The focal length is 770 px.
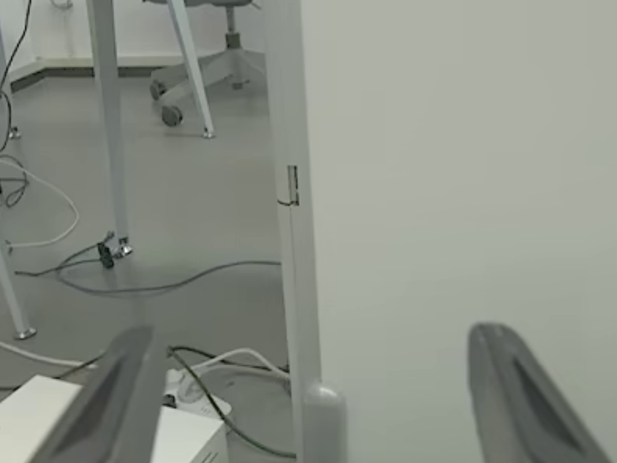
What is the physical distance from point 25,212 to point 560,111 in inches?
61.67

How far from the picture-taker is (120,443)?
3.19 inches

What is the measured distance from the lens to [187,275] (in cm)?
149.9

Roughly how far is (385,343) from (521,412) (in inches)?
22.73

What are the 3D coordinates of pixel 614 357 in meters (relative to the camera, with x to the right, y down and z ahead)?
(0.243, 0.101, 0.603)

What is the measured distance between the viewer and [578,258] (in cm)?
57.8

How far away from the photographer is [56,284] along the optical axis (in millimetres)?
1485

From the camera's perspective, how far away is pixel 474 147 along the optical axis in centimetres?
56.3

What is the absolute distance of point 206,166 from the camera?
2109mm

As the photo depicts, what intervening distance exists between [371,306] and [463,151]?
156mm

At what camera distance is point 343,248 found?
630mm

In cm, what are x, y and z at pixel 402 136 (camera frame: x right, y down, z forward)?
(6.9, -7.0, 57.6)

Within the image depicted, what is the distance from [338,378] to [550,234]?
23.0 cm

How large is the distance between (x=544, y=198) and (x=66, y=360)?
0.909 meters

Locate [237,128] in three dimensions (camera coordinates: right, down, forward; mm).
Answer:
(-224, -320, 2411)

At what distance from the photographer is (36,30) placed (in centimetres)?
305.7

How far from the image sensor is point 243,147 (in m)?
2.252

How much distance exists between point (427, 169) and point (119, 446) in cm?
51.6
